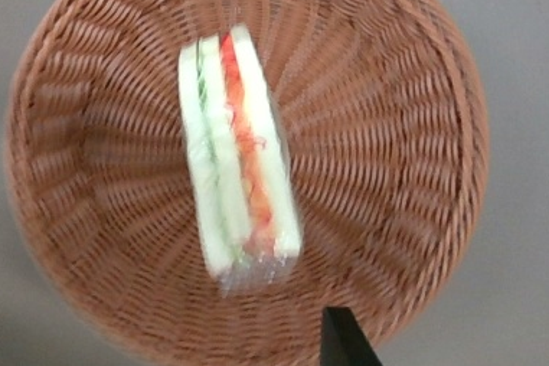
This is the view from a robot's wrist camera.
Along the approach axis only, how far from the fingertips to the basket located at (371, 71)? Roughly is fine. It may not be in the frame, in which case answer "can't see it".
8 in
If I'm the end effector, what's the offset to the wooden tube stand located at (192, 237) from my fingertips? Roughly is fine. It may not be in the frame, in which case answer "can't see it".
can't see it
